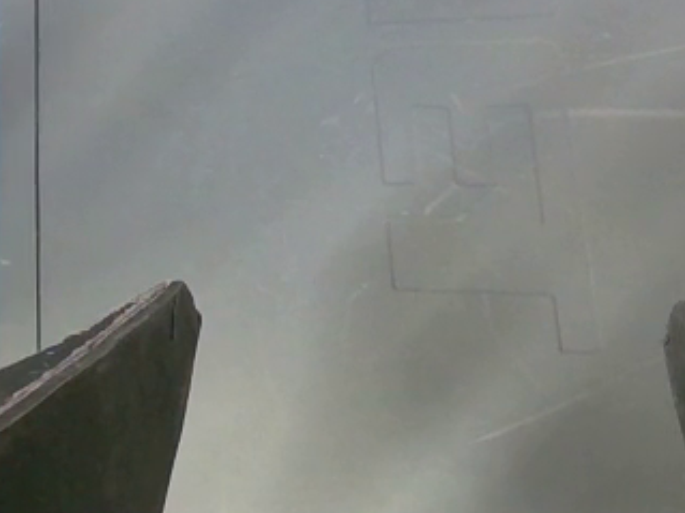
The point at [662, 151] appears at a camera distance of 19 centimetres.
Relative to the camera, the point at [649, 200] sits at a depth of 19 centimetres.
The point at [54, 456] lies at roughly 10 centimetres from the camera.
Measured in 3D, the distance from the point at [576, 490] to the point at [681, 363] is 6 centimetres.
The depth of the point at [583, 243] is 19 centimetres.
